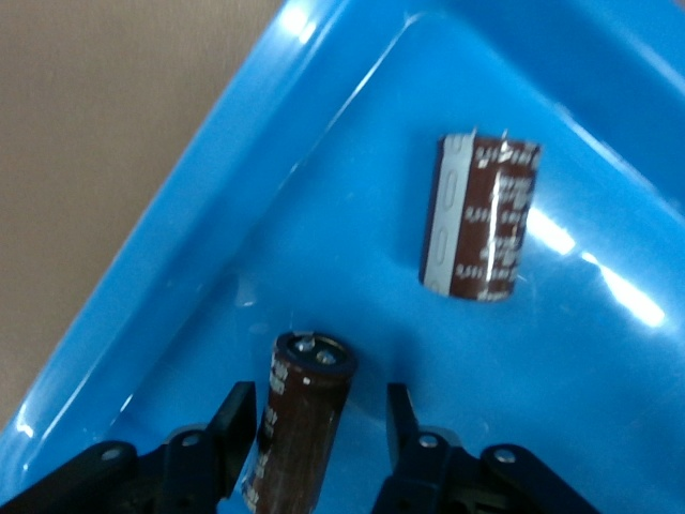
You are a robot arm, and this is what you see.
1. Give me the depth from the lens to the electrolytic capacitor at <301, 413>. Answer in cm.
12.6
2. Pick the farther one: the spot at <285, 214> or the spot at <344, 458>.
spot at <344, 458>
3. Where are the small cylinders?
They are in a shiny blue tray on a brown surface.
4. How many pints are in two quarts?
Four pints
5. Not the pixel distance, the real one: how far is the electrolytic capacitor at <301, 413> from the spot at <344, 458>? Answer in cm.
5.3
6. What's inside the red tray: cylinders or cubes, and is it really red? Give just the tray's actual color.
Blue
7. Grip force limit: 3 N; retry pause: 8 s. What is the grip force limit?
The grip force limit is 3 N.
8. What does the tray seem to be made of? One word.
Plastic
